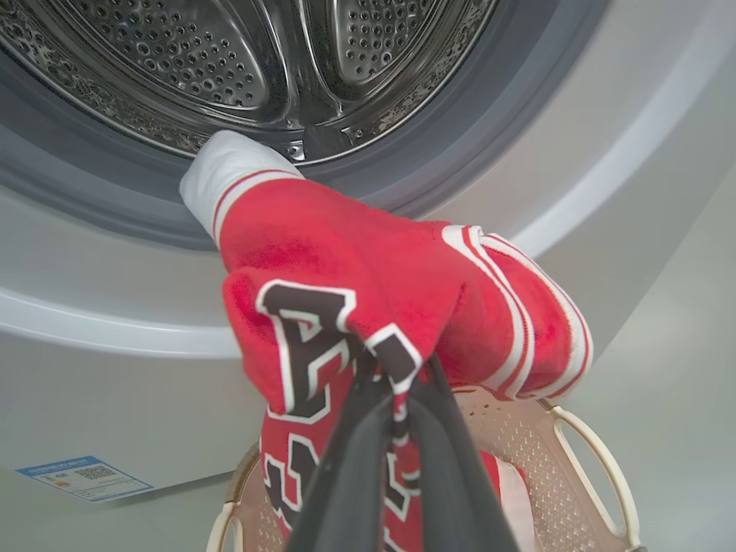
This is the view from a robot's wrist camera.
Does the camera see the surface at 149,527 at a greater distance than the surface at 124,303? Yes.
Compute the depth of the surface at 627,210 in camera coordinates. In cm, please. Leave out the unit. 20.3
What's the spatial distance between the surface at 119,196 and the surface at 651,172? In cm, please. Leave out the unit. 27.4
How far away does the surface at 615,175 sit from the point where this was shot? In cm, please. Leave out the unit. 19.4
What is the distance between the camera and the surface at 119,196? In cm, please. Leave out the unit. 19.5
The surface at 461,211 is how far from the camera? In cm, please. Leave out the unit. 20.6
